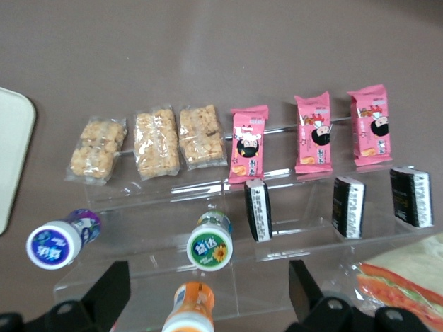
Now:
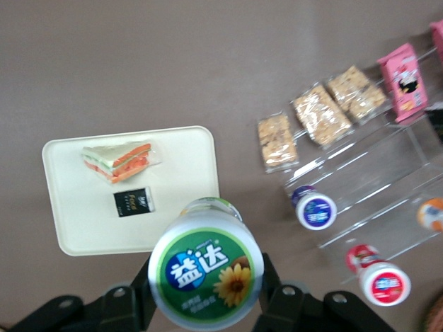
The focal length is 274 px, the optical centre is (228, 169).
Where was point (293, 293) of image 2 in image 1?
on the gripper
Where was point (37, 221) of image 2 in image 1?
out of view
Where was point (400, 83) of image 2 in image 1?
[240, 142]
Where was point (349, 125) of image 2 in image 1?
[174, 165]
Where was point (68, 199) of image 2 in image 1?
out of view
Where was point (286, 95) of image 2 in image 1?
[135, 105]
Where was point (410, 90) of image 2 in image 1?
[246, 154]
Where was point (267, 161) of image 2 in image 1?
[72, 167]
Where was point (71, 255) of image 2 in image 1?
out of view
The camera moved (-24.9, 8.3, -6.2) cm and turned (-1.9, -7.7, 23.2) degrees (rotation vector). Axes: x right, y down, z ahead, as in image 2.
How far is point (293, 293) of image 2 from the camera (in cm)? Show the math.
Match in image 1: it moves with the camera, so can't triangulate
Depth ≈ 10.2 cm
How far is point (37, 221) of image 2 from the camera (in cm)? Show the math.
Match in image 1: out of view, so can't triangulate
Depth ≈ 62.4 cm
